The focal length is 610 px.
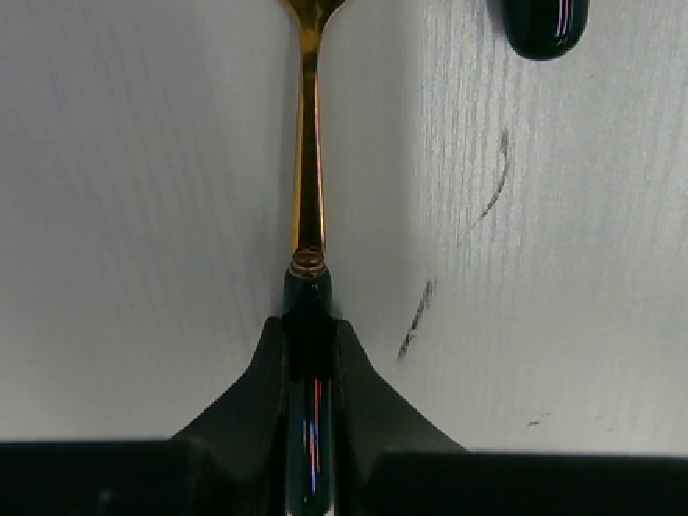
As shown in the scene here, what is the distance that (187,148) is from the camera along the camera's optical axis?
0.418 ft

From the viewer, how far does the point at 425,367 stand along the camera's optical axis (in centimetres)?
15.5

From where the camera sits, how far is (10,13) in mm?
114

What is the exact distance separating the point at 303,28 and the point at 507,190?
0.053m

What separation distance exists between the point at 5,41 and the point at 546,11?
101 millimetres

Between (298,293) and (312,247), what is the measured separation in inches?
0.44

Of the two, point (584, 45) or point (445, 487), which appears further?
point (584, 45)

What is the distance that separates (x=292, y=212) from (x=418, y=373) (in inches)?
2.18

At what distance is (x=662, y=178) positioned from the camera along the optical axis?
128 mm

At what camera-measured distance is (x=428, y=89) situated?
0.393ft

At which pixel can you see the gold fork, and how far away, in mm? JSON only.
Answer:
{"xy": [311, 183], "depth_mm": 126}

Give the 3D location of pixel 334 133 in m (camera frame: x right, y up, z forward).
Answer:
(-0.002, 0.025, 0.125)

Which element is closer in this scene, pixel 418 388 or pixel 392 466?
pixel 392 466

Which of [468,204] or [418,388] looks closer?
[468,204]

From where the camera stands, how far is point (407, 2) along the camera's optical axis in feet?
0.367

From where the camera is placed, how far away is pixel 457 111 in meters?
0.122

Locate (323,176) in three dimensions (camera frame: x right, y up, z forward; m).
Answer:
(-0.004, 0.017, 0.129)

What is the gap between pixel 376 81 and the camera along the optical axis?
0.392 feet
